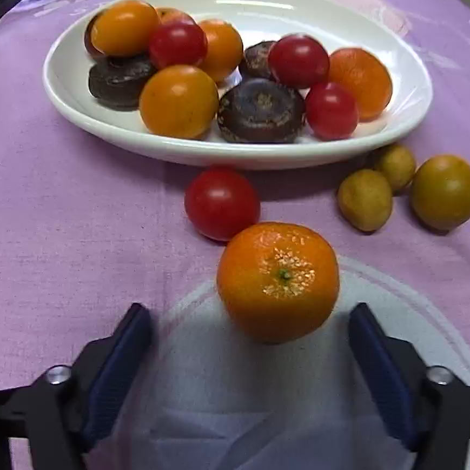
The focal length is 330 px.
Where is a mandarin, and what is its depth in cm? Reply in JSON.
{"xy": [278, 283], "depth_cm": 10.3}
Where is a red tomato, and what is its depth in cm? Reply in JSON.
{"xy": [221, 204], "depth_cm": 12.4}
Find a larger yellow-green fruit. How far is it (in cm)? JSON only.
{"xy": [443, 192], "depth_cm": 13.2}
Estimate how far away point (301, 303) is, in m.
0.103
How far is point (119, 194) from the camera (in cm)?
14.9
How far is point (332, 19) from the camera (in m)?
0.248
